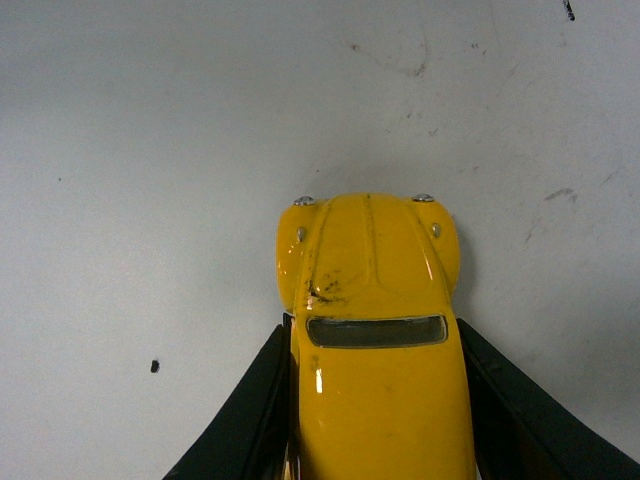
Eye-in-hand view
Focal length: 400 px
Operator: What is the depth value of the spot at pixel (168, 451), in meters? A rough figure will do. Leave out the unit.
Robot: 0.11
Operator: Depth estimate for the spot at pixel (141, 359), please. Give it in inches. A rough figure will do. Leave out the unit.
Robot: 4
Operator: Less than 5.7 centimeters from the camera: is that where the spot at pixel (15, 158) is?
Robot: no
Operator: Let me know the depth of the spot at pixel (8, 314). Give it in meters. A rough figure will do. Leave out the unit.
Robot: 0.12
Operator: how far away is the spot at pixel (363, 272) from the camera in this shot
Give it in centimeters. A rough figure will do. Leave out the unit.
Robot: 9
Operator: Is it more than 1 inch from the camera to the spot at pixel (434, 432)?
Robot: yes
